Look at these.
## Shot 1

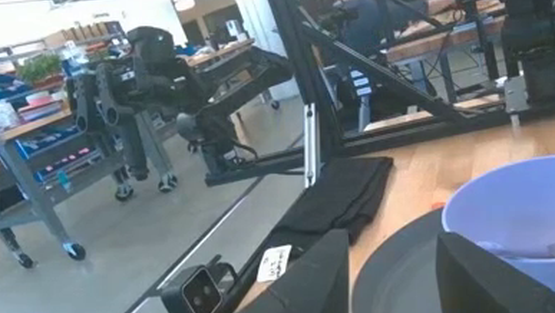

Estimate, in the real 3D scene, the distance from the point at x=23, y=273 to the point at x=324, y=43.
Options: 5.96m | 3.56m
3.56m
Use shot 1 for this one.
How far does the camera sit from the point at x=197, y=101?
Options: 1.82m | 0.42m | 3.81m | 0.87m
0.87m
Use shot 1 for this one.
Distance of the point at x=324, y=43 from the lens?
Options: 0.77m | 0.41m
0.77m
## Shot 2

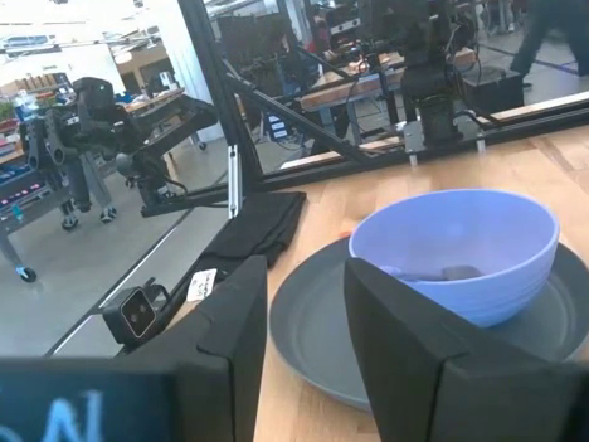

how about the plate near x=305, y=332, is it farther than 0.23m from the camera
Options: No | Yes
Yes
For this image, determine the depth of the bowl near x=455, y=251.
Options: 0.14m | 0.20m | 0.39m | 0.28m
0.39m
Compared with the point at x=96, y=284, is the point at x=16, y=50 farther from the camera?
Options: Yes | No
Yes
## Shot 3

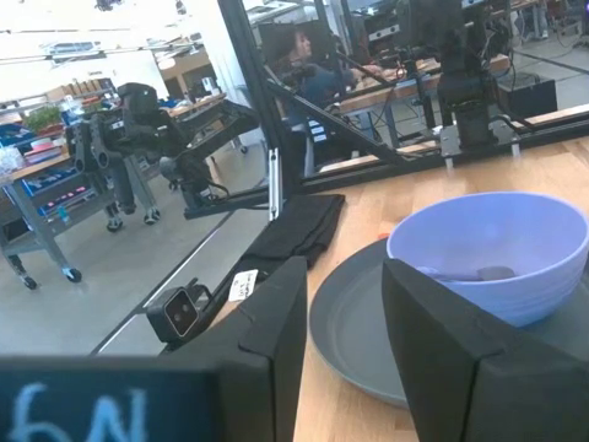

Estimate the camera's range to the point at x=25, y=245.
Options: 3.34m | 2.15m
3.34m
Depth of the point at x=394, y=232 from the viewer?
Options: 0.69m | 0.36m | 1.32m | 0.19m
0.36m
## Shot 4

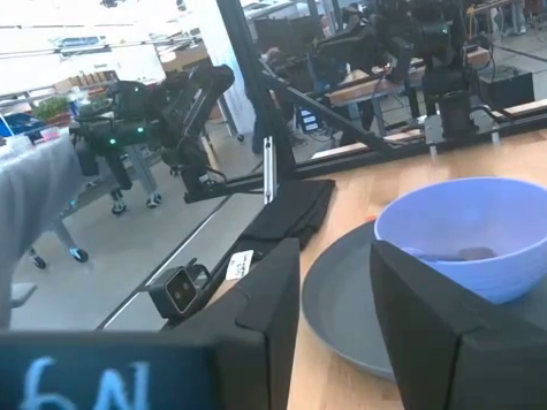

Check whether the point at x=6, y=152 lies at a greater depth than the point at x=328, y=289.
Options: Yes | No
Yes
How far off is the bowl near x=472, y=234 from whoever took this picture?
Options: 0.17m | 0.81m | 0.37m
0.37m
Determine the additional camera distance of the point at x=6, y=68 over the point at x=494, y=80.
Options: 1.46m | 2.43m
2.43m
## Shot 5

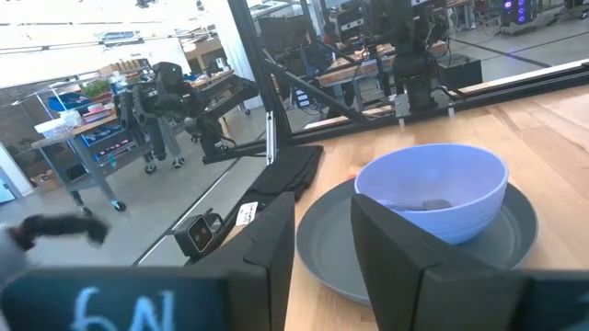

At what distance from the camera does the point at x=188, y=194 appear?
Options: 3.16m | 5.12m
3.16m
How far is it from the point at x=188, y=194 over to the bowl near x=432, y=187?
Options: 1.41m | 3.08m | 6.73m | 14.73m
3.08m
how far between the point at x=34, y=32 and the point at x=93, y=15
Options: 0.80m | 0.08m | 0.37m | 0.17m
0.80m
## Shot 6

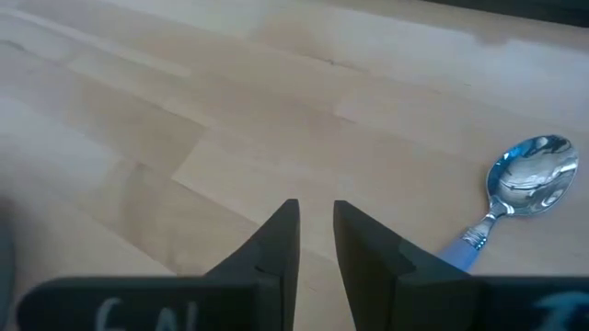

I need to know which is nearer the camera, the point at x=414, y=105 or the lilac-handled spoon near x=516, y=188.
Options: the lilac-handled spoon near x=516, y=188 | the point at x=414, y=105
the lilac-handled spoon near x=516, y=188
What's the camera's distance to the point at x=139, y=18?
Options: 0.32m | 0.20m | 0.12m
0.32m
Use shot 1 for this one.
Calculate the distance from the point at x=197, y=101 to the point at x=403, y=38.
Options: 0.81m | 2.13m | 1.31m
1.31m
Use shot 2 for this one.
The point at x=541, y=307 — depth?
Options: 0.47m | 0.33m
0.33m
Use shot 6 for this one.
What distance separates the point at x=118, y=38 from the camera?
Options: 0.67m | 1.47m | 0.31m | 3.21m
0.31m
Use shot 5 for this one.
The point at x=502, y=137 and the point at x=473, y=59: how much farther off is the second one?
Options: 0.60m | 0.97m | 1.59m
1.59m
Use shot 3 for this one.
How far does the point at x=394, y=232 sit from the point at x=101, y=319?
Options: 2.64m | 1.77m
2.64m
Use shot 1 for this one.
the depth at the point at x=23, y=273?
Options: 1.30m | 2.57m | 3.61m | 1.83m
3.61m
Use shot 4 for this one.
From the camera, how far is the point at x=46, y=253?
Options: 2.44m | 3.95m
3.95m
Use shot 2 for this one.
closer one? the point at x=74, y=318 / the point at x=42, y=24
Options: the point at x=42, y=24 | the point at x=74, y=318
the point at x=74, y=318
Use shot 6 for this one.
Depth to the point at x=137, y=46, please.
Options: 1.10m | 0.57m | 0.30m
0.30m
